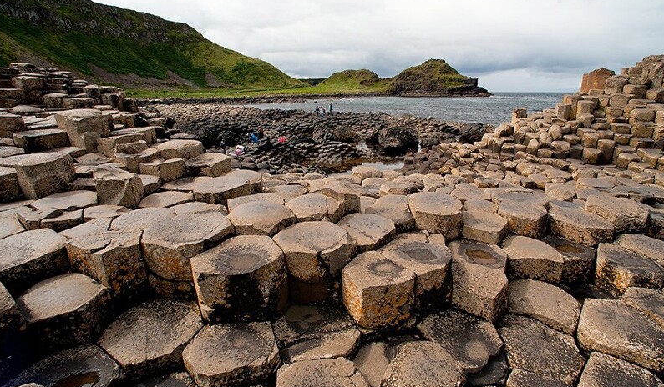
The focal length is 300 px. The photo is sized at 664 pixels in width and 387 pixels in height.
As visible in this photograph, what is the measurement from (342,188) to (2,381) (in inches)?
138

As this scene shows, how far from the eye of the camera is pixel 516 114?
43.8 feet

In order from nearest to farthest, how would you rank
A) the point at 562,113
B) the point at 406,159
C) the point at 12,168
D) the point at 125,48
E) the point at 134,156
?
1. the point at 12,168
2. the point at 134,156
3. the point at 562,113
4. the point at 406,159
5. the point at 125,48

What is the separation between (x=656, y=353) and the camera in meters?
2.43

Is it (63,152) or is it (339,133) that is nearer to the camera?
(63,152)

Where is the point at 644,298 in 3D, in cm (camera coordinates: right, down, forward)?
(306, 101, 297)

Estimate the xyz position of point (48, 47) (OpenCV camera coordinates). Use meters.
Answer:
(-48.86, -25.31, 52.41)

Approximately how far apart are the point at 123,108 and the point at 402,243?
38.8 ft

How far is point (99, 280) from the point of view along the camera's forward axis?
2818mm

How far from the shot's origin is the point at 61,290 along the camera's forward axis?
8.71ft

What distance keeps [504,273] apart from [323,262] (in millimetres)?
1908

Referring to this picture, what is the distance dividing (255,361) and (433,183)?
16.6 ft

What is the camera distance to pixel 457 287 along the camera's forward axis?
3.03m

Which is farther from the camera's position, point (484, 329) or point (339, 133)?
point (339, 133)

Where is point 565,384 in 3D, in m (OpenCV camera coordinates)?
(1.84, 1.48, 2.43)

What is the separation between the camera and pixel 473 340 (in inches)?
109

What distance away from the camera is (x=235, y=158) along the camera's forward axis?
12172 millimetres

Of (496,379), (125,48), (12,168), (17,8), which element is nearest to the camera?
(496,379)

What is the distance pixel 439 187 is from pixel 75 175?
6170 millimetres

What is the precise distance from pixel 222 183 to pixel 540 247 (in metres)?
4.39

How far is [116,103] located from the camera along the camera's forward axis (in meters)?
10.6

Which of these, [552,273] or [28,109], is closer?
[552,273]

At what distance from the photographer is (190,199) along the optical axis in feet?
14.4
